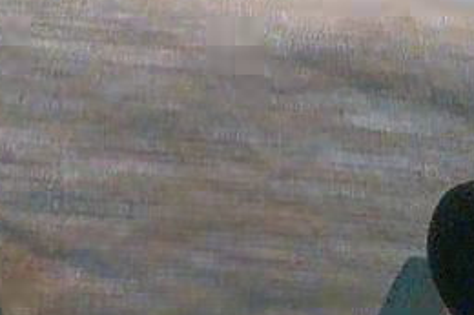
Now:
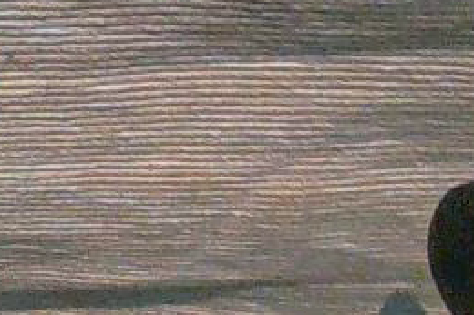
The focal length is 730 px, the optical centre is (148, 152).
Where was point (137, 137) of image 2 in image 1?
out of view
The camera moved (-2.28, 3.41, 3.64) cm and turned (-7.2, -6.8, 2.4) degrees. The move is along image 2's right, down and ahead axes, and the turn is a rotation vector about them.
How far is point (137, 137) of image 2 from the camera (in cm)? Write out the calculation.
Same point in image 1: out of view, so can't triangulate
Depth ≈ 11.5 cm
